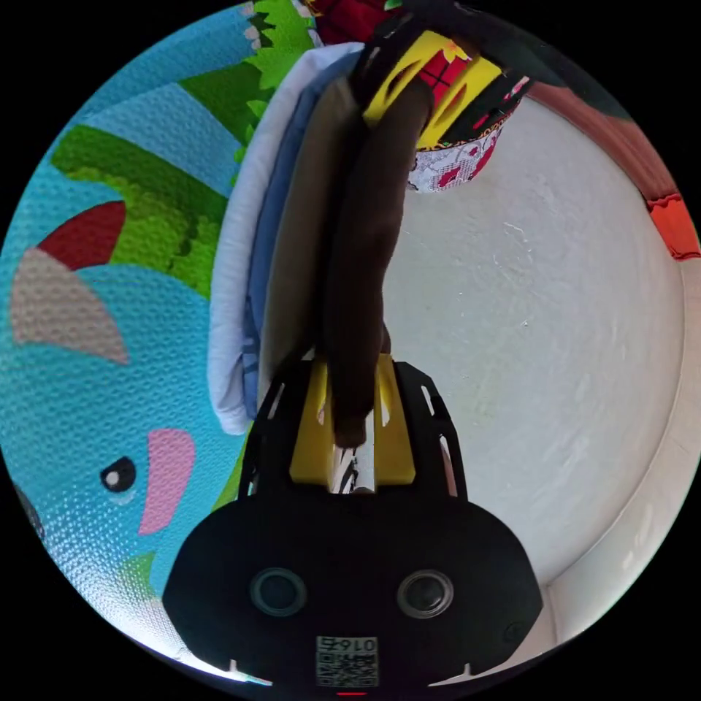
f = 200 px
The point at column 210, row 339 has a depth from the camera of 86 millimeters.
